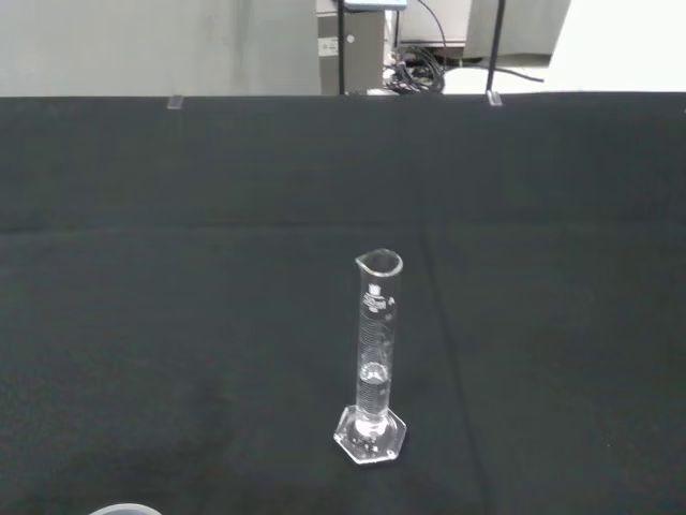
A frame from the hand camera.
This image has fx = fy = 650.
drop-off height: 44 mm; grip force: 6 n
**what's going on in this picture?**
a clear glass graduated cylinder stands on a black cloth-like surface, with some cables and grey panels in the background.

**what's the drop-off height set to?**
the drop-off height is 44 mm.

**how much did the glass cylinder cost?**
i can't tell its price from a photo.

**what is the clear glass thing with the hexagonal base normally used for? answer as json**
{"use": "measuring the volume of liquids"}

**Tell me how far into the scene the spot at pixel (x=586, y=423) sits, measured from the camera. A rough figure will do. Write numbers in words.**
Five hundred seventy-seven millimetres

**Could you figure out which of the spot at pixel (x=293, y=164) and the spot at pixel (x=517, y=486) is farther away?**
The spot at pixel (x=293, y=164)

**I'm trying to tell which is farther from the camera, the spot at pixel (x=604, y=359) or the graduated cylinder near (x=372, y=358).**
The spot at pixel (x=604, y=359)

